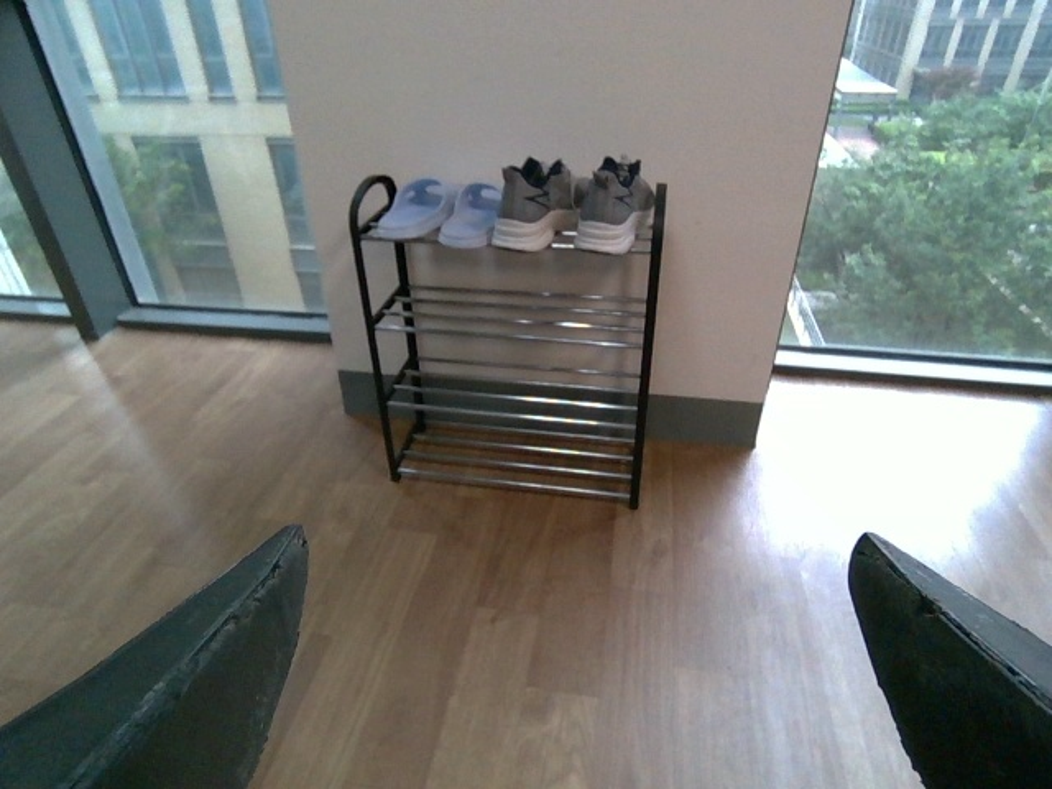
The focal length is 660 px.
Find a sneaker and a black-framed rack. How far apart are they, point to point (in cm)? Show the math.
Sneaker: pixel (538, 198), depth ≈ 97.4 cm
Black-framed rack: pixel (549, 444), depth ≈ 140.5 cm
Offset across the image ≈ 39.6 cm
Depth offset = 140.5 − 97.4 = 43.1 cm
Straight-line distance = √(offset across the image² + depth offset²) = √(39.6² + 43.1²) = 58.5 cm
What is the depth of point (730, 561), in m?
1.132
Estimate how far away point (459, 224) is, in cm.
103.7
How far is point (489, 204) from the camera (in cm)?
106.1
